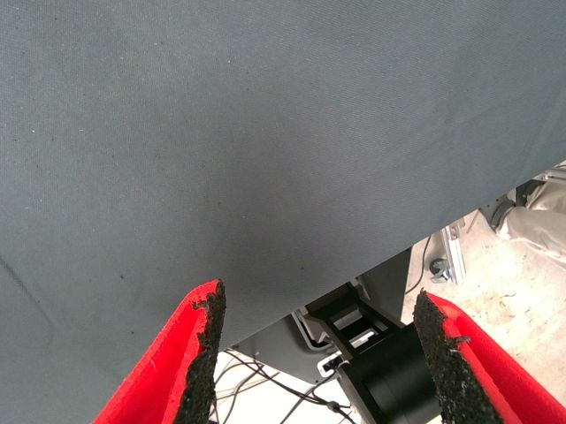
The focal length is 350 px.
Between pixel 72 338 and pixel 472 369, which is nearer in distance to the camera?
pixel 472 369

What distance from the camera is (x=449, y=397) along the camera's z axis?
7.9cm

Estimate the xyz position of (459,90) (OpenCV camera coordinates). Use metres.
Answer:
(0.115, -0.084, 0.230)

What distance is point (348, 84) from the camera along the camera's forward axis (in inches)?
8.20

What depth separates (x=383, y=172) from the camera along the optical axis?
0.230 meters

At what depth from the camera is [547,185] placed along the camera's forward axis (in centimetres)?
122.0

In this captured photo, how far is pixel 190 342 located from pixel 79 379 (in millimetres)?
185

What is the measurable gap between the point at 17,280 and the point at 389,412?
44.4 centimetres

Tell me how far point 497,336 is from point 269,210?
1.749 metres

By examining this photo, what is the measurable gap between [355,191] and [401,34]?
0.330ft

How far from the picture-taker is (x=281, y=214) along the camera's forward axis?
217 mm

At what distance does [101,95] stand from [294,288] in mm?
160

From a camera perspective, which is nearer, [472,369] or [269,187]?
[472,369]

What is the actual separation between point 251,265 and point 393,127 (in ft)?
0.420

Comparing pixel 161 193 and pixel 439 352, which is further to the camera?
pixel 161 193

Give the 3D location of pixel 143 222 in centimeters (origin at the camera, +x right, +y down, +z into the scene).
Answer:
(-8.3, 0.4, 19.6)

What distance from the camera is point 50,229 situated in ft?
0.601

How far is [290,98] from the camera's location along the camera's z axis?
0.659 feet

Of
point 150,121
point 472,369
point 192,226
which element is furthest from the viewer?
point 192,226

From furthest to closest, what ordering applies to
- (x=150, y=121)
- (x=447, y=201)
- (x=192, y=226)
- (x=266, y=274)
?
(x=447, y=201) > (x=266, y=274) > (x=192, y=226) > (x=150, y=121)

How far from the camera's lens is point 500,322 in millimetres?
1542

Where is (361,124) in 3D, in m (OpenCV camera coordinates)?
(0.046, -0.057, 0.217)

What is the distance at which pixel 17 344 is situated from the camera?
0.193 meters
